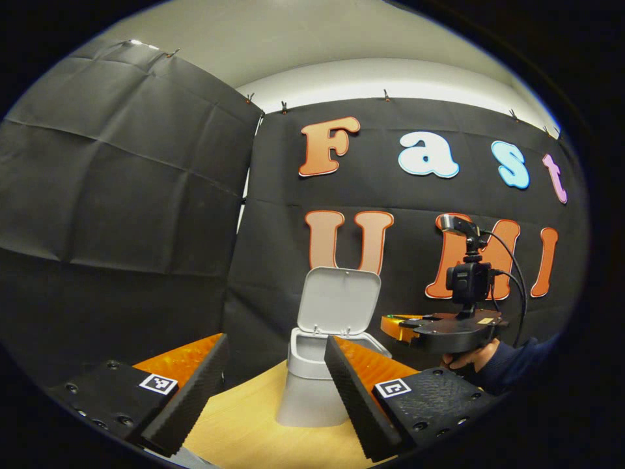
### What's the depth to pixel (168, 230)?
23.5 inches

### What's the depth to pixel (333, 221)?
33.8 inches

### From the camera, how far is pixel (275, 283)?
35.2 inches

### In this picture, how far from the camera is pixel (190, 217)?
27.3 inches

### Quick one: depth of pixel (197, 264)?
28.7 inches

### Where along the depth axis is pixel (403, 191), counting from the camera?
30.0 inches

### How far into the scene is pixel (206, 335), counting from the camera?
29.3 inches

